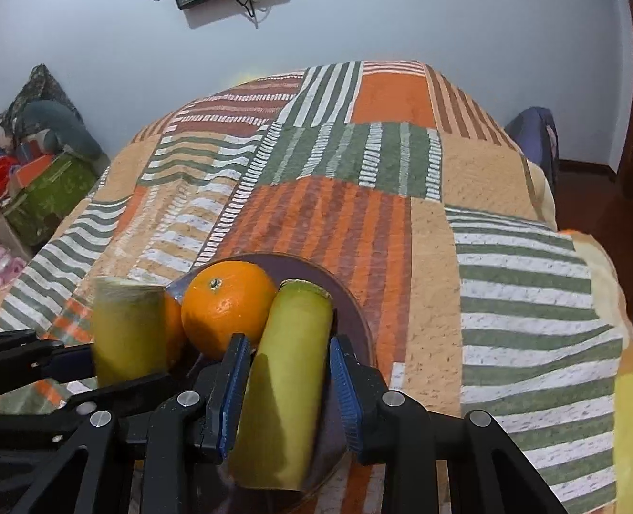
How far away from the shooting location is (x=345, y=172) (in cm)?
28.4

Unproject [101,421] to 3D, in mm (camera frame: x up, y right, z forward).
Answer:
(-44, -56, 54)

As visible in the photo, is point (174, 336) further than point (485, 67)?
No

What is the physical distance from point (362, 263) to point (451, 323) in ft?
0.255

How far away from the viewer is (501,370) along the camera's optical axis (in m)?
0.135

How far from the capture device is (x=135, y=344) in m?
0.127

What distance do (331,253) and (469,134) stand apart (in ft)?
0.867

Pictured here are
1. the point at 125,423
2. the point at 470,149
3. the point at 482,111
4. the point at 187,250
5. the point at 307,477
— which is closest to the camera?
the point at 125,423

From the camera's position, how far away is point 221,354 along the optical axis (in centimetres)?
15.9

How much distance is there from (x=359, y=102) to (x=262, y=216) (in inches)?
9.86

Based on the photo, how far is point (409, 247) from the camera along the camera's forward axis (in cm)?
21.3

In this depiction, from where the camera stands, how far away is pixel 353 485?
0.114m

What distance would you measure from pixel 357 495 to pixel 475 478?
0.092m

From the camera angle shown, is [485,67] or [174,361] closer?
[174,361]

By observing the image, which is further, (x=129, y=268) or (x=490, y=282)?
(x=129, y=268)

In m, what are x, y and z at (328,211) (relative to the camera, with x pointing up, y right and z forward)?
(0.042, 0.012, 0.269)

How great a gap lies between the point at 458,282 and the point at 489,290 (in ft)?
0.076

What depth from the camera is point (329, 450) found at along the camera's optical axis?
0.113 meters

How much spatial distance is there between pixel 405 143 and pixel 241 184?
0.616 ft

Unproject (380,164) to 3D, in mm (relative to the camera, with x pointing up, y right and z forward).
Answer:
(95, 67, 291)

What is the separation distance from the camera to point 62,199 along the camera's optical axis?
3.299 ft

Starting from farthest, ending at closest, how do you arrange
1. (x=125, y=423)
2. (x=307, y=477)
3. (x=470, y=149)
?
(x=470, y=149) > (x=307, y=477) > (x=125, y=423)

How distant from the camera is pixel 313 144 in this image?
1.094 ft
